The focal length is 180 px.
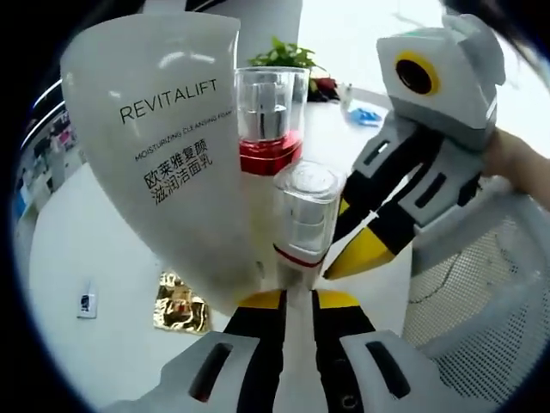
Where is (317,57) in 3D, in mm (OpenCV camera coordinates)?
(284, -1785, 1526)

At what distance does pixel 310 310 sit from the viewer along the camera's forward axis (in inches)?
5.66

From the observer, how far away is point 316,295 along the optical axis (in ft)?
0.326

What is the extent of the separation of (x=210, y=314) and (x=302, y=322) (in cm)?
8.2

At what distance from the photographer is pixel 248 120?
0.067m

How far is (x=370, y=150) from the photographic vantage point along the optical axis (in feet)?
0.393

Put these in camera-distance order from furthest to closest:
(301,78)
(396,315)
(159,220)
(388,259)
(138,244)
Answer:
(138,244), (396,315), (388,259), (301,78), (159,220)

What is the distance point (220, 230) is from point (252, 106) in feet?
0.166

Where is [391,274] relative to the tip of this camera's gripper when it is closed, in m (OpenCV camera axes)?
(0.111, 0.018, 0.047)

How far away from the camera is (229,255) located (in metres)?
0.075

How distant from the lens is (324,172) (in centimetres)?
7.5

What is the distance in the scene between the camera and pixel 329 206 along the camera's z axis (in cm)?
7.1

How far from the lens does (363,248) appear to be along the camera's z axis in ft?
0.322

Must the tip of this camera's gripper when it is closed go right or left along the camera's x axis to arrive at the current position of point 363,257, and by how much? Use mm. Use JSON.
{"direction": "right", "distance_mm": 43}

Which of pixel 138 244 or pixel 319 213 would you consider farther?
pixel 138 244

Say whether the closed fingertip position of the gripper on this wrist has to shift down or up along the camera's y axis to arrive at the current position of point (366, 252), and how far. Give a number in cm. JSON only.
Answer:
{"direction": "up", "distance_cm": 2.8}

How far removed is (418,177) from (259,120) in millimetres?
93

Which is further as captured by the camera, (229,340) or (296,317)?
(296,317)

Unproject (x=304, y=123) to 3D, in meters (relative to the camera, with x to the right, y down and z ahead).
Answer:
(0.038, -0.289, 0.546)

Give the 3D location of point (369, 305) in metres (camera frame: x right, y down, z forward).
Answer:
(0.074, 0.089, 0.147)

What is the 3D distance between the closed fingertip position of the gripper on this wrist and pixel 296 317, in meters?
0.042

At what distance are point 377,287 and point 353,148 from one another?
0.357m

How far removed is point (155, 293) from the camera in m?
0.132

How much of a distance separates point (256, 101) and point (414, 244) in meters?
0.243

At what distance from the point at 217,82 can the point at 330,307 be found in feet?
0.343

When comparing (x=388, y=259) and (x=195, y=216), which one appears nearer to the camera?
(x=195, y=216)

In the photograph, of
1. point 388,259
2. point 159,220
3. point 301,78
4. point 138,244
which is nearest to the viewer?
point 159,220
